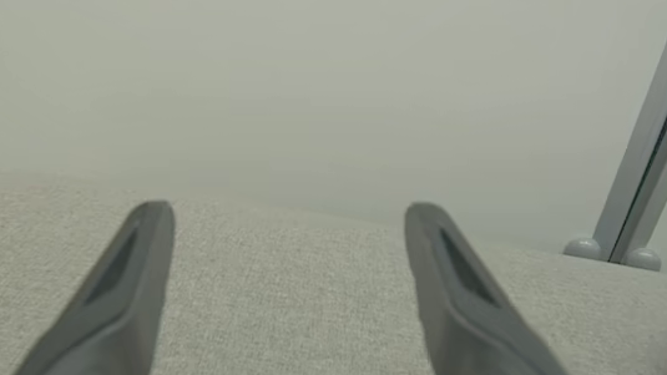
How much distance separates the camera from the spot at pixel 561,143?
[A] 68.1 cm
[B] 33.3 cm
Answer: [A]
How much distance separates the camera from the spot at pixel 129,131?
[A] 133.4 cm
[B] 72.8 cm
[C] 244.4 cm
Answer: [B]
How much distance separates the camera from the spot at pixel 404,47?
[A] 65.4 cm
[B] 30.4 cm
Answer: [A]
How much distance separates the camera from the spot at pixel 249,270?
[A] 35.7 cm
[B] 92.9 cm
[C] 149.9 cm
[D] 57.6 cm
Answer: [A]
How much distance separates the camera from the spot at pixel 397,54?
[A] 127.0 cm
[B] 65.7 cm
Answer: [B]
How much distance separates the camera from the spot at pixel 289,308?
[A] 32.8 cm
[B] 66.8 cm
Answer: [A]
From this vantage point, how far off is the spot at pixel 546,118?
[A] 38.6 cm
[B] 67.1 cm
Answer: [B]
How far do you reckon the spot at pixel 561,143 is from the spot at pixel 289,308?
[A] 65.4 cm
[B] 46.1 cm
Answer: [B]
